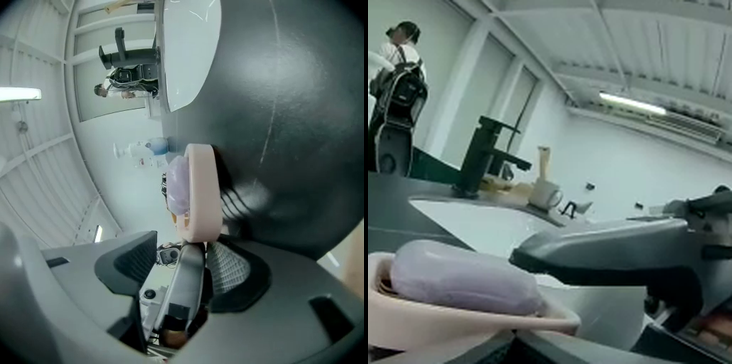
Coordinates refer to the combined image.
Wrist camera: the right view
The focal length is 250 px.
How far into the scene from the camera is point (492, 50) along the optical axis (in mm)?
3674

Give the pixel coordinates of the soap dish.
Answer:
(436, 328)

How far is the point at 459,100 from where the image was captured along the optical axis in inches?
132.41

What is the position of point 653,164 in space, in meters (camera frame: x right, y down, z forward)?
(2.026, -0.356, 4.844)

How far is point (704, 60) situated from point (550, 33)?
2.19 metres

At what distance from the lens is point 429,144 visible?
3.22 metres

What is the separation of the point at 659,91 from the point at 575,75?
1471 millimetres

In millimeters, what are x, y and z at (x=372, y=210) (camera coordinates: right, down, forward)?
(-206, 31, 245)

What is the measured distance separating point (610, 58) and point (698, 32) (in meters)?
1.54

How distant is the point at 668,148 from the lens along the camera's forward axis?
15.698 feet

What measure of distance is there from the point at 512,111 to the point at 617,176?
7.883 feet

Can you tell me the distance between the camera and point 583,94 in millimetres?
5010

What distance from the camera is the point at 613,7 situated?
2415 millimetres

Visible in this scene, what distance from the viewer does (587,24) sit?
3.10 metres

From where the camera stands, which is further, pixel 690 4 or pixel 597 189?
pixel 597 189

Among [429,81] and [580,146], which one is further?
[580,146]

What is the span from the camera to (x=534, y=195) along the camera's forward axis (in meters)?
0.82

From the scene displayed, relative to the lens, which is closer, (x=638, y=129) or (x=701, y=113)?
(x=701, y=113)
